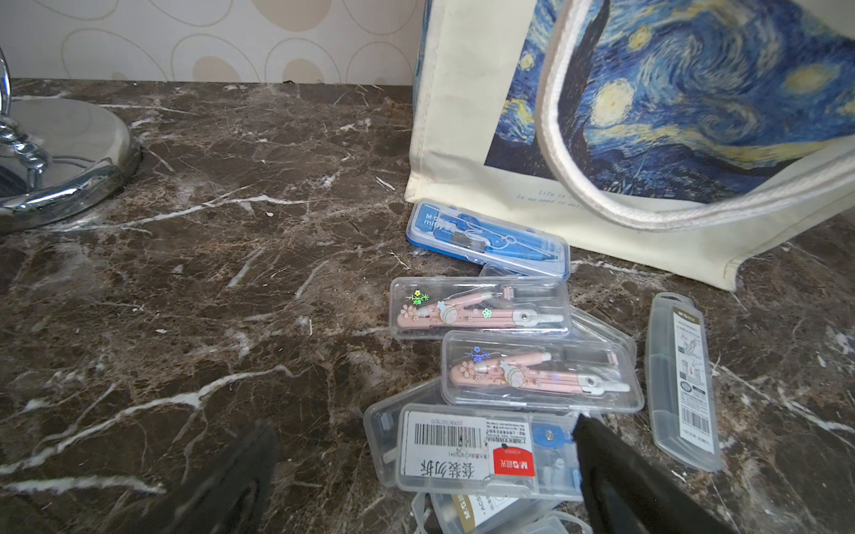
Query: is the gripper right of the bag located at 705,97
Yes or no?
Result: no
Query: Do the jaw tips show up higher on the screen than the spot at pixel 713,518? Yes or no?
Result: yes
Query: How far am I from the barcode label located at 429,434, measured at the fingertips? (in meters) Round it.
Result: 0.09 m
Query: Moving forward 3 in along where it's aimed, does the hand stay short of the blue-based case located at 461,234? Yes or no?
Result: yes
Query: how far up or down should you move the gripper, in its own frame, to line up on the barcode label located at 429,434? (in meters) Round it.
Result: 0.07 m down
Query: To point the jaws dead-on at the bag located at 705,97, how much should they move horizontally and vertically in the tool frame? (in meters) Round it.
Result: 0.20 m right / 0.09 m up
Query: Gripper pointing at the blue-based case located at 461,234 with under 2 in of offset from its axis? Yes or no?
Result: yes
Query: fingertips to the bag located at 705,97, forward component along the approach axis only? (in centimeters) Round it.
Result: 17 cm
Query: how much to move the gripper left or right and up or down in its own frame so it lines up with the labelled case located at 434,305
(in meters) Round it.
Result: 0.01 m right / 0.04 m down
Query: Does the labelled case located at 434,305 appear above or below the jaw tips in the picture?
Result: above
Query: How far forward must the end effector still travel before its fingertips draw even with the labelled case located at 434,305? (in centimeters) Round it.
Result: 13 cm
